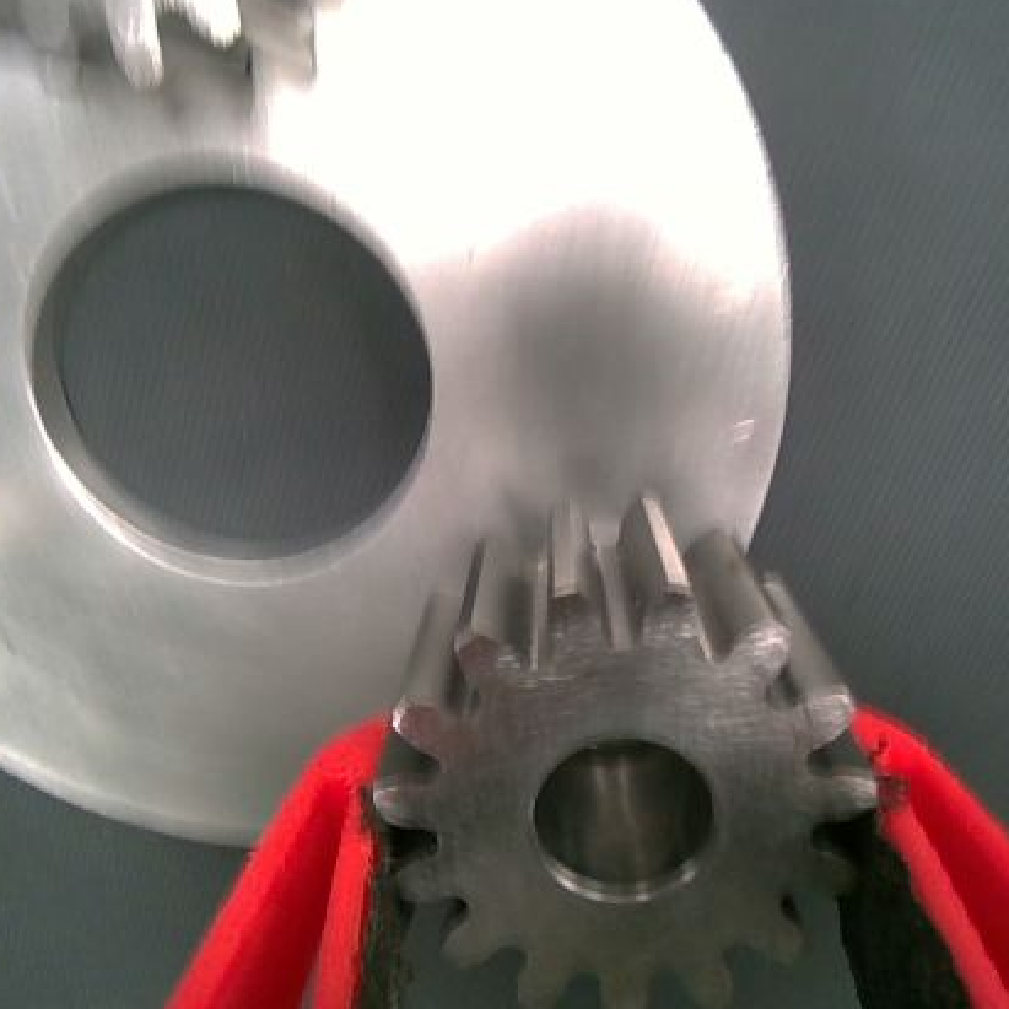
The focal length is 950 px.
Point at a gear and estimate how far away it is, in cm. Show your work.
Pixel: (629, 779)
Endpoints: (476, 555), (725, 952)
Apparent span = √((725 − 476)² + (952 − 555)²) = 469 px
Physical span ≈ 4.1 cm
Depth = focal length × physical span / apparent span = 950 × 4.1 / 469 = 8.3 cm
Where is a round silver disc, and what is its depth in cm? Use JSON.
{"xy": [521, 119], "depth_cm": 10.3}
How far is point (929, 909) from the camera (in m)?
0.068
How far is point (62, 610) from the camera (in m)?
0.128
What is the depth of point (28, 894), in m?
0.153
